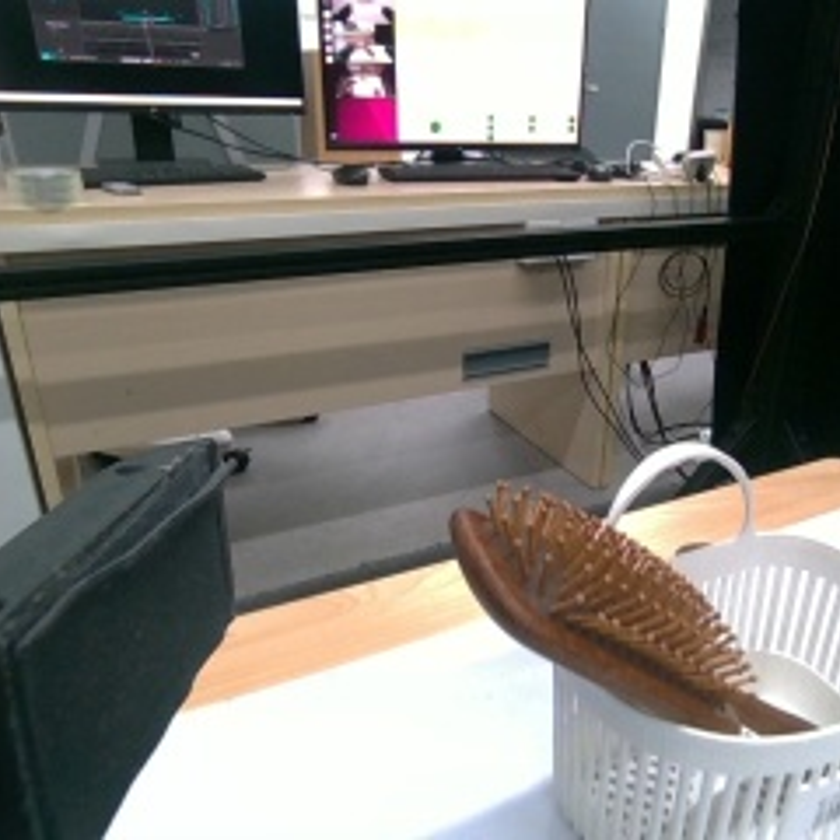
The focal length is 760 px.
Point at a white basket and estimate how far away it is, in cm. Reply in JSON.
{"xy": [656, 778], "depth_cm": 27.8}
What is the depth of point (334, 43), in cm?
157.8
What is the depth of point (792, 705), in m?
0.395
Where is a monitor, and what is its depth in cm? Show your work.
Position in the image: (449, 75)
Endpoints: (320, 78), (582, 78)
Size in the image = 582 - 320 = 262 px
Actual size ≈ 61.7 cm
Depth = focal length × actual size / size in the image = 760 × 61.7 / 262 = 179.0 cm
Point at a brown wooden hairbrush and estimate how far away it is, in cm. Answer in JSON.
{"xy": [572, 586], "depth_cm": 24.6}
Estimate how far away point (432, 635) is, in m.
0.477
